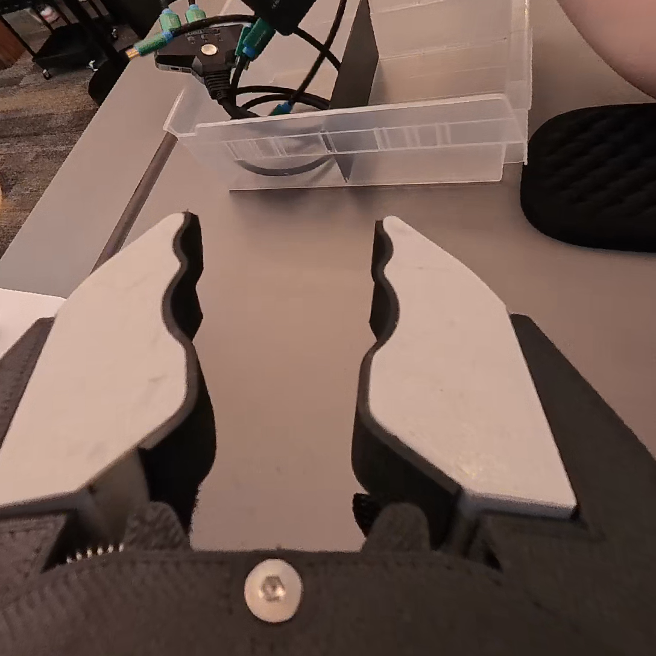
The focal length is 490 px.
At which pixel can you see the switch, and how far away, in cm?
[205,49], 40.6 cm

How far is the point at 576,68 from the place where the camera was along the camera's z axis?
0.431 metres

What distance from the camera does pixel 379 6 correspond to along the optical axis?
1.499 ft

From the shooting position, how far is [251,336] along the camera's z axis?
406 mm

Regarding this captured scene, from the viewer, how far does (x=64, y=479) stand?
0.066 meters

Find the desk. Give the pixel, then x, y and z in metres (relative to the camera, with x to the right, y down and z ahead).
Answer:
(650,363), at (0.194, 0.016, 0.319)

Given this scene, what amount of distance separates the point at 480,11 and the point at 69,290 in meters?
0.504

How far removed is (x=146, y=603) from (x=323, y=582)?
18 millimetres

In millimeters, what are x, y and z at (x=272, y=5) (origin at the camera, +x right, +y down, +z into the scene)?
(-48, -279, 375)

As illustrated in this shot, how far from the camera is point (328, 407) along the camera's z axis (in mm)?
364

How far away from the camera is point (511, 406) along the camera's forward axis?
79 millimetres

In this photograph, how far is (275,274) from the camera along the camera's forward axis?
0.426 m

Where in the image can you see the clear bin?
(400,137)

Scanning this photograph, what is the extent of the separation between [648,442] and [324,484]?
19.1 centimetres

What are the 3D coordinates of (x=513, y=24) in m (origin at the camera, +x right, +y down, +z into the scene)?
(0.160, -0.265, 0.397)

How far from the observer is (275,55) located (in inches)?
20.85
